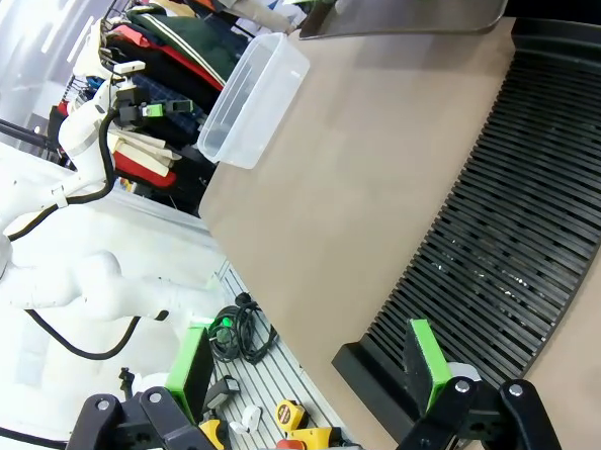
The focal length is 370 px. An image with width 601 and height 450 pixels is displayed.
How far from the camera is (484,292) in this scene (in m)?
0.321

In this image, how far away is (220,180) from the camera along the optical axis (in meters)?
0.977

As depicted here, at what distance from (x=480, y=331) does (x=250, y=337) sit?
25.80 inches

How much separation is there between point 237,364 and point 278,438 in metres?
0.245

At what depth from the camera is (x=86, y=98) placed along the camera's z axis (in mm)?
1701

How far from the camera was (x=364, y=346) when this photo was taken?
0.408m

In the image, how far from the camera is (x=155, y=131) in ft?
6.188

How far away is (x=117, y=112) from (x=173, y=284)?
47.6cm

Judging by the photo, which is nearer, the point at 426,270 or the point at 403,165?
the point at 426,270

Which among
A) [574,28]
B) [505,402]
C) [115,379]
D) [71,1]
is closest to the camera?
[505,402]

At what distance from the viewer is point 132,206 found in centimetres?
202.0

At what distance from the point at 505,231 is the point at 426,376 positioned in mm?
272

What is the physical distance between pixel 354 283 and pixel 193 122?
1.628m

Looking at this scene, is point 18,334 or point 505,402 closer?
point 505,402

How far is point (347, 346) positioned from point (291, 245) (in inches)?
10.20

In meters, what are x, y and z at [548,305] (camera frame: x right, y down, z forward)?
(0.218, 0.071, 0.265)

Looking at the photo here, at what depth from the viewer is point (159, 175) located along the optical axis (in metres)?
2.024

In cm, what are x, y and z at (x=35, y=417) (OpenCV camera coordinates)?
(-194.8, 140.6, 191.0)

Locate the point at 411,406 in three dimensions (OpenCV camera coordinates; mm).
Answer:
(112, 183, 328)

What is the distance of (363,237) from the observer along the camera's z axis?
50.5cm

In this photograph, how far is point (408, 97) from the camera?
52.0cm

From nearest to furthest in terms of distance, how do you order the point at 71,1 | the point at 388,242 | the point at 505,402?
1. the point at 505,402
2. the point at 388,242
3. the point at 71,1

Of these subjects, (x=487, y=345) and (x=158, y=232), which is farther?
(x=158, y=232)
